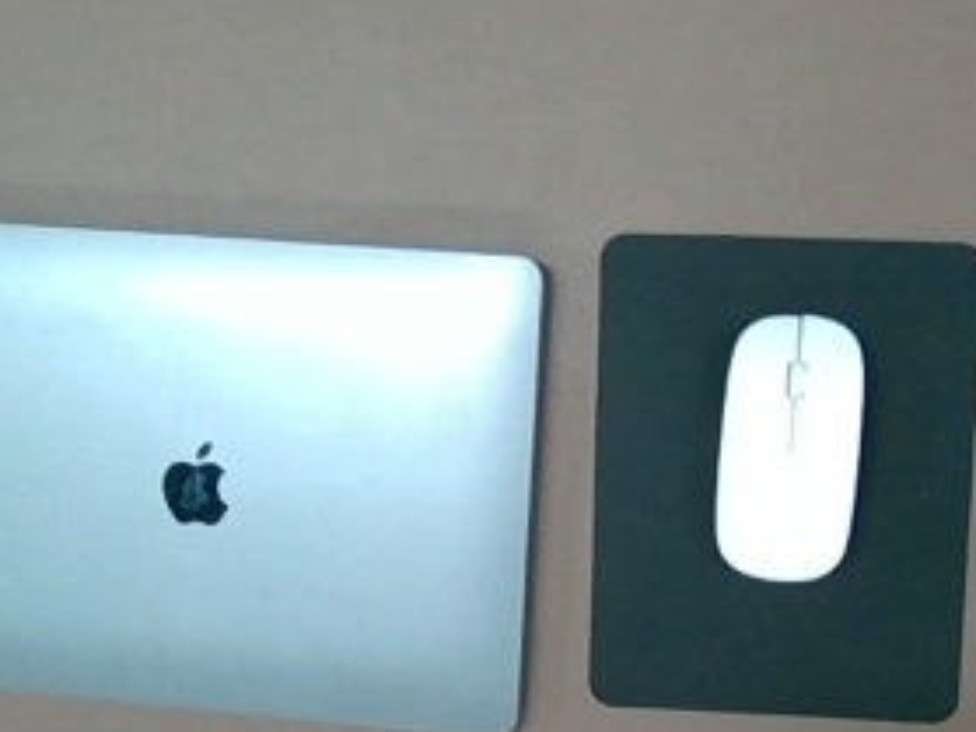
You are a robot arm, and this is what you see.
Quick one: depth of the laptop? Somewhere near 23.7 inches.
What's the range from the camera to the mouse? The mouse sits about 22.4 inches away.
How far should the jaws open to grab the mouse? 2.3 inches wide.
Quick question, how long is the mouse? around 4.4 inches
